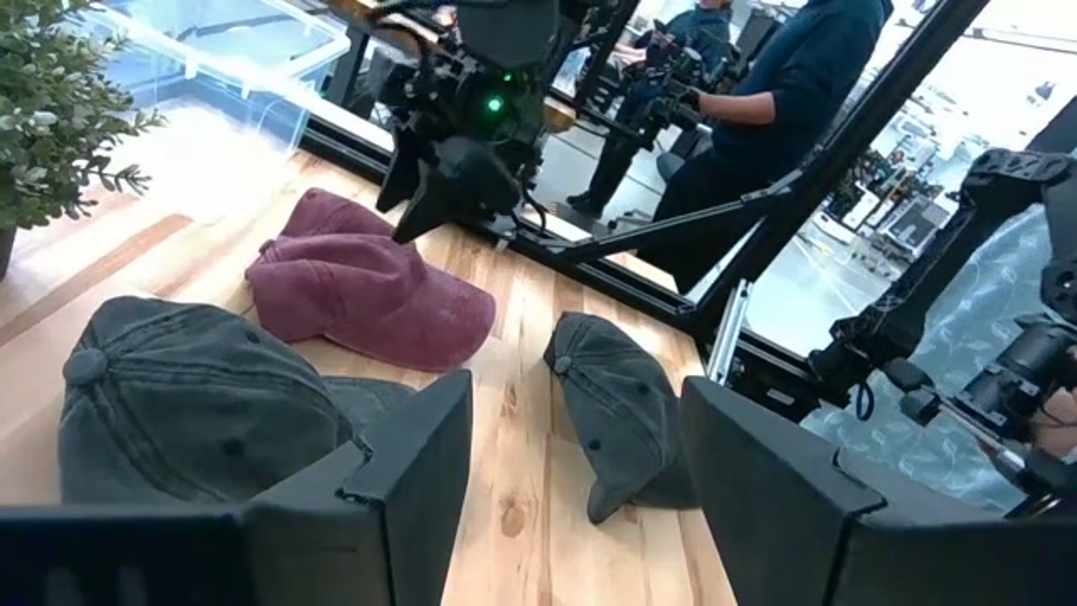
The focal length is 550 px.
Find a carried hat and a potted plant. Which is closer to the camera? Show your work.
Carried hat: at (623, 404), depth ≈ 46.2 cm
Potted plant: at (69, 118), depth ≈ 27.4 cm
Comparison: 27.4 < 46.2
Answer: potted plant
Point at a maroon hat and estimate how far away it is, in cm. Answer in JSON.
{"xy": [345, 285], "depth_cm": 47.5}
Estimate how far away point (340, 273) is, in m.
0.476
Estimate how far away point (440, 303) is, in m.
0.527
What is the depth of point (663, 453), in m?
0.460
